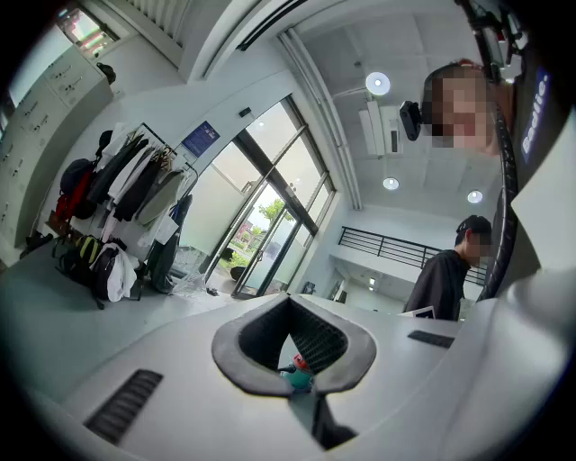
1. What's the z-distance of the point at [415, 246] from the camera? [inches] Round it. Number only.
153
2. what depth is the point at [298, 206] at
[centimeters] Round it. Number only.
366
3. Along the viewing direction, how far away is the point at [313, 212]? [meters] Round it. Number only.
4.55
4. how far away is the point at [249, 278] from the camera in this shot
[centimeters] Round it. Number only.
298
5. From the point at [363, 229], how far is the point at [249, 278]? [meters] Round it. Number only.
4.77
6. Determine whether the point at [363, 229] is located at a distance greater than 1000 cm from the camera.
no
